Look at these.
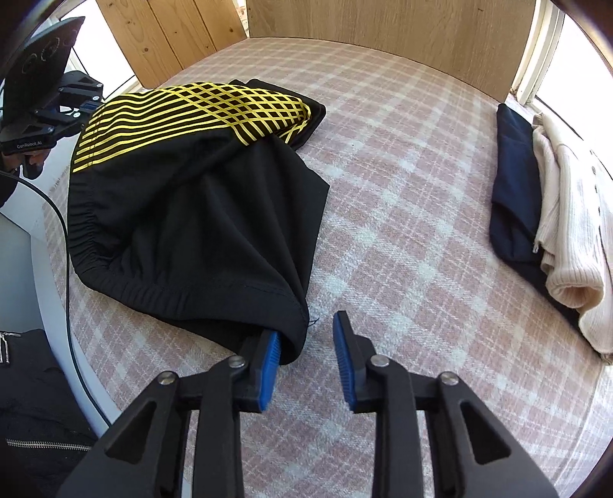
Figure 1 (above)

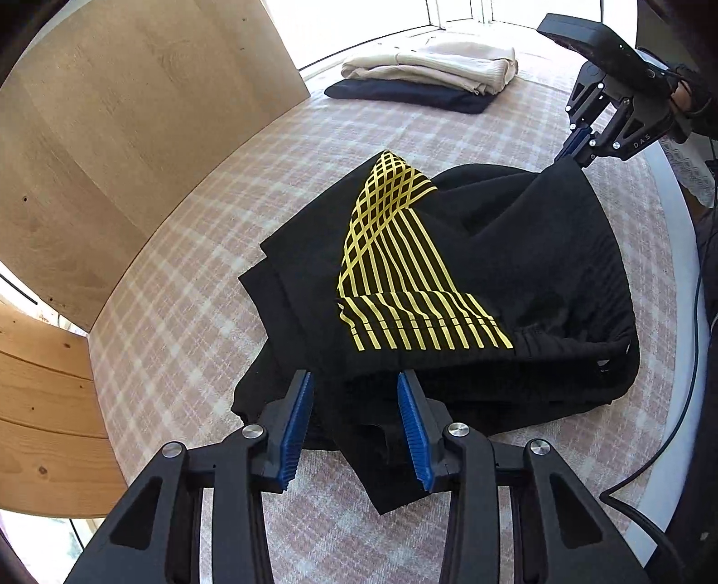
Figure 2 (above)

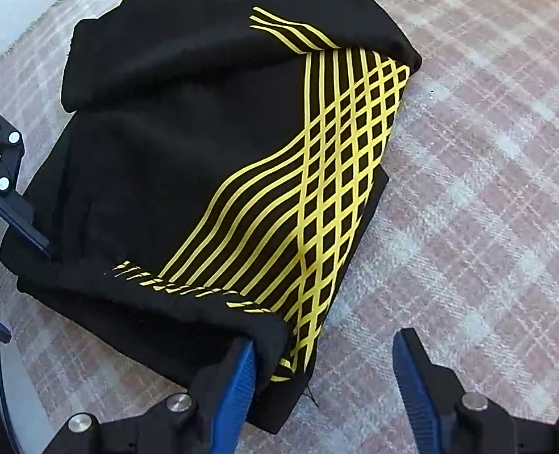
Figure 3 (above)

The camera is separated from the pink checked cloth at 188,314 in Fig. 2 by 226 mm.
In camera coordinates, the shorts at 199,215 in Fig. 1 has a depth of 150 mm.
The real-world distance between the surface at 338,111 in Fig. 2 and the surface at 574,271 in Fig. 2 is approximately 374 mm.
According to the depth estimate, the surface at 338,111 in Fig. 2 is 358 mm from the camera.
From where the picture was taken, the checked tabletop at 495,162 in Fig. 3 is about 161 mm away.
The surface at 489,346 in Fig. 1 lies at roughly 117 mm from the camera.
